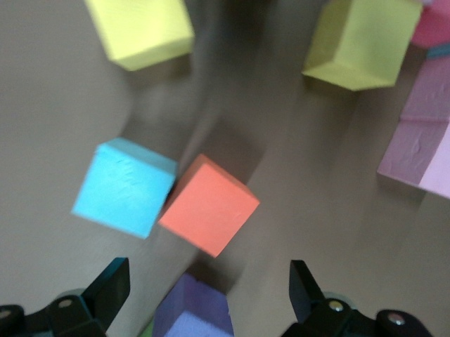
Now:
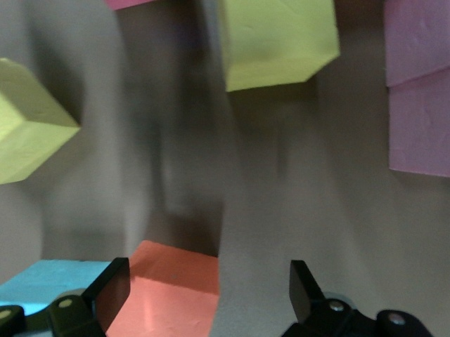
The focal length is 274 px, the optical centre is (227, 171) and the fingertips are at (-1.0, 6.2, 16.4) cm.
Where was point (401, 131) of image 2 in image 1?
[396, 149]
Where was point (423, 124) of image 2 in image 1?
[413, 149]
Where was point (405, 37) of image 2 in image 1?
[427, 90]
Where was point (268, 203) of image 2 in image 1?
[293, 164]
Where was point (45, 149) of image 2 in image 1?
[163, 56]
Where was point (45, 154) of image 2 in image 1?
[159, 59]
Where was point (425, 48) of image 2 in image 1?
[436, 103]
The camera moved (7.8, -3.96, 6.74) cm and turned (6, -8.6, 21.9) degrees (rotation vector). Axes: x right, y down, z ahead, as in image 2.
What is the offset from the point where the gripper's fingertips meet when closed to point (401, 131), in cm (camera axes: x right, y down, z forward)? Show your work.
In image 1: (396, 149)
Lens distortion: small
Corrected for the turn = (396, 149) rotated by (-6, 8.6, -21.9) degrees = (437, 101)
Parallax in x = 437 − 401 = 36 px
Pixels from centre = 437 − 227 = 210 px
Depth = (focal length × move right − pixels from centre × move ahead) ÷ parallax = (274 × 7.8 − 210 × 6.74) ÷ 36 = (2137.2 − 1415.4) ÷ 36 = 721.8 ÷ 36 = 20.0 cm
Right of the camera ≈ 12.9 cm
Down from the camera ≈ -2.9 cm
From the fingertips = (right, down, depth) − fingertips = (12.9, -2.9, 20.0) − (-1.0, 6.2, 16.4) = (13.9, -9.1, 3.6) cm
Is that point where the fingertips would close? no
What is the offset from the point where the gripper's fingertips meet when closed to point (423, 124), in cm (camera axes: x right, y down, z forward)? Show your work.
In image 1: (413, 149)
Lens distortion: small
Corrected for the turn = (413, 149) rotated by (-6, 8.6, -21.9) degrees = (456, 93)
Parallax in x = 456 − 423 = 33 px
Pixels from centre = 456 − 227 = 229 px
Depth = (focal length × move right − pixels from centre × move ahead) ÷ parallax = (274 × 7.8 − 229 × 6.74) ÷ 33 = (2137.2 − 1543.46) ÷ 33 = 593.74 ÷ 33 = 18.0 cm
Right of the camera ≈ 13.1 cm
Down from the camera ≈ -3.2 cm
From the fingertips = (right, down, depth) − fingertips = (13.1, -3.2, 18.0) − (-1.0, 6.2, 16.4) = (14.1, -9.4, 1.6) cm
Is that point where the fingertips would close? no
